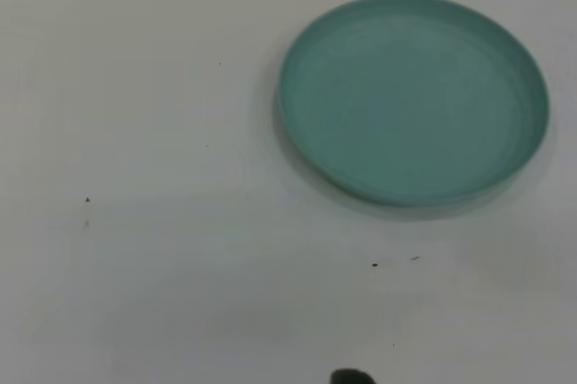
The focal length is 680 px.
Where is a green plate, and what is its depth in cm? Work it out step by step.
Location: (412, 99)
Endpoints: (276, 100), (548, 100)
Apparent size = 548 - 276 = 272 px
Actual size ≈ 20.1 cm
Depth = focal length · actual size / apparent size = 680 · 20.1 / 272 = 50.3 cm
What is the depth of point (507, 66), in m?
0.527
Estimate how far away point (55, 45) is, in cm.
56.2
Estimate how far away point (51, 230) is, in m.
0.487
